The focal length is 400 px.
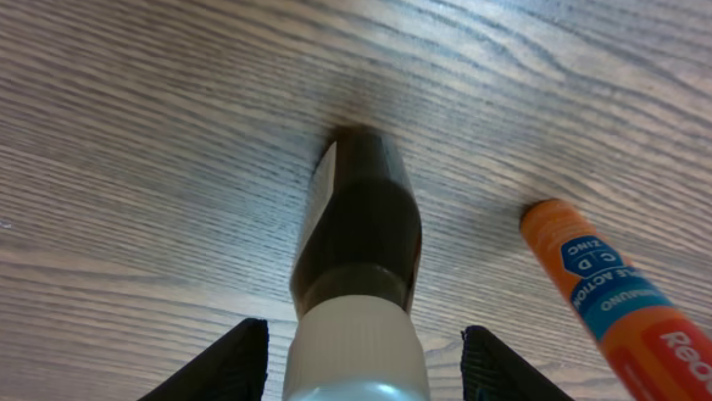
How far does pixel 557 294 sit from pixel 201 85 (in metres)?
0.197

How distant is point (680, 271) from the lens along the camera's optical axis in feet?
0.650

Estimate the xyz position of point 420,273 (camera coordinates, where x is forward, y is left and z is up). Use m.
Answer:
(0.198, -0.032, -0.037)

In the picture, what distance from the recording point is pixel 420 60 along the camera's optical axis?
0.491ft

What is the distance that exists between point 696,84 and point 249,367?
0.192m

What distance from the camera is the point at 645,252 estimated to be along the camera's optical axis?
19.3 centimetres

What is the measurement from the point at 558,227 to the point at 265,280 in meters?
0.138

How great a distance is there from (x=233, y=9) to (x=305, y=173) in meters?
0.068

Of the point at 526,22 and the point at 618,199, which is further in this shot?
the point at 618,199

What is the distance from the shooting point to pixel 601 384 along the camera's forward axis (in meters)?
0.240

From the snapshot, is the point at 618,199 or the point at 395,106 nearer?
the point at 395,106

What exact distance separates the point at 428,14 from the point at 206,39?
82mm

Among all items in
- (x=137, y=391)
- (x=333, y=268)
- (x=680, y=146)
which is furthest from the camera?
(x=137, y=391)

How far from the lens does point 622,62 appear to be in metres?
0.150

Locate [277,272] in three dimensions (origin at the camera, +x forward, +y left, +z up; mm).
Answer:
(196, 39, -35)

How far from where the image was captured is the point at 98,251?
0.621ft

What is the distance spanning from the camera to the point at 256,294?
0.664ft

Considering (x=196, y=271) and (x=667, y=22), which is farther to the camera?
(x=196, y=271)

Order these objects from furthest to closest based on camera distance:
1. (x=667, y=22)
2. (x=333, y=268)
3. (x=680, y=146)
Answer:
(x=680, y=146) → (x=667, y=22) → (x=333, y=268)

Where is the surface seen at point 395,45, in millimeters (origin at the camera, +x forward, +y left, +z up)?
(147, -15, 58)

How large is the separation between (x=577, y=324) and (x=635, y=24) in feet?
0.504

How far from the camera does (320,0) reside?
0.140 meters

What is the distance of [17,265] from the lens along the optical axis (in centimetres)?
19.2
